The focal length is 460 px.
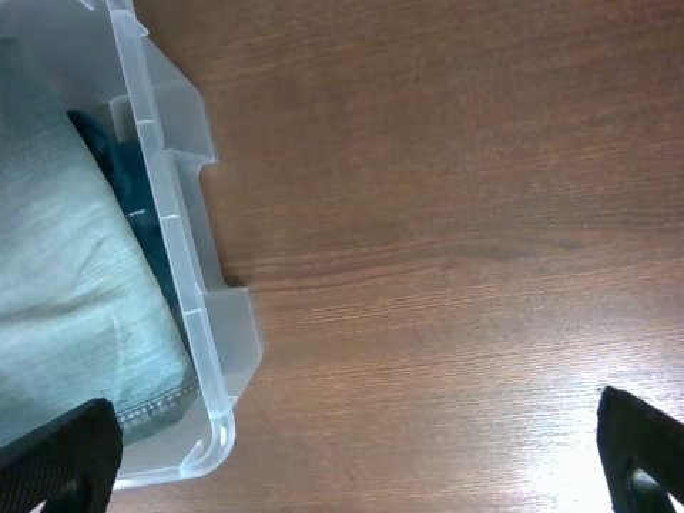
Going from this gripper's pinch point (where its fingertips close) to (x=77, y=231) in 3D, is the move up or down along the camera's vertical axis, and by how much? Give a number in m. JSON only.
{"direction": "up", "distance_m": 0.049}

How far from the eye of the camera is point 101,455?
0.089 m

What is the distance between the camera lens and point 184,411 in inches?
11.47

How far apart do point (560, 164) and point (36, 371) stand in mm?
388

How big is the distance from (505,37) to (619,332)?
0.239 metres

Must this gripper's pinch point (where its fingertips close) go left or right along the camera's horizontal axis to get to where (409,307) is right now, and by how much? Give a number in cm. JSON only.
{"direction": "right", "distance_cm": 5.4}

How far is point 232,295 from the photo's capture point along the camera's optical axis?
330 mm

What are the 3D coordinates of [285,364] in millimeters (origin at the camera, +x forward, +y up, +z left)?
(379, -88, 46)

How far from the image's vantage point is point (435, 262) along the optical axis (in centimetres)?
36.1

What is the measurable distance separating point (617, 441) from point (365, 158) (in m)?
0.299

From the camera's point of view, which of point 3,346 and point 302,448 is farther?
point 302,448

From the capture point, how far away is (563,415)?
1.173 ft

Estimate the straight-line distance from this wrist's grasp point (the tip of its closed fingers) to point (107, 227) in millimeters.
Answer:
241

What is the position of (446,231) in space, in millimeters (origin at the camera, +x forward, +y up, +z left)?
(359, 19, -81)

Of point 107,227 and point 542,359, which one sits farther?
point 542,359

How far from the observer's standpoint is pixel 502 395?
0.362 m

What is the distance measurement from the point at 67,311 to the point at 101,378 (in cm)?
4.4

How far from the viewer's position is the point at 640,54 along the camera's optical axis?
0.337 m

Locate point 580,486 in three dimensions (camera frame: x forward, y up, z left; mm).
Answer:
(359, -179, -186)

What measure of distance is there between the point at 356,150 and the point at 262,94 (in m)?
0.088

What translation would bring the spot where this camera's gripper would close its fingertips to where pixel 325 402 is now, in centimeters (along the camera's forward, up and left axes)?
(28.2, -8.4, 1.2)

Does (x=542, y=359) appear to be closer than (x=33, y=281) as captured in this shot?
No

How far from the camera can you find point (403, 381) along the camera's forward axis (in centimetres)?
36.9

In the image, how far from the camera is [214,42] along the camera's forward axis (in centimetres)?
37.0

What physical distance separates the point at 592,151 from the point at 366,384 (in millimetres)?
247
